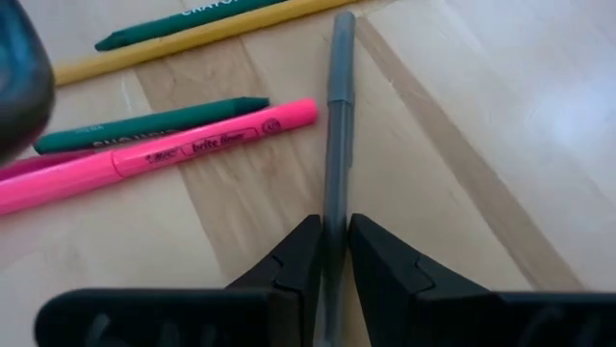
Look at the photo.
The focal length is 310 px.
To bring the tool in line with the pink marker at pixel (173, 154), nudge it left.
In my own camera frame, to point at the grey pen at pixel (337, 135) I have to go up.
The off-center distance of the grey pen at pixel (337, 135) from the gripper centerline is 0.2 centimeters to the left.
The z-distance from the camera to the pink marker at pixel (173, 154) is 9.1 centimeters.
